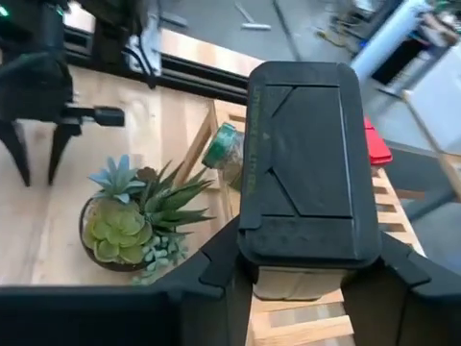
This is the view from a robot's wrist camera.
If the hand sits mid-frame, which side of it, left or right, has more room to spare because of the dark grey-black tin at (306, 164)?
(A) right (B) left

(B) left

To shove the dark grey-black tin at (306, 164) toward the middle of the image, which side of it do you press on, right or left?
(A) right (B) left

(A) right

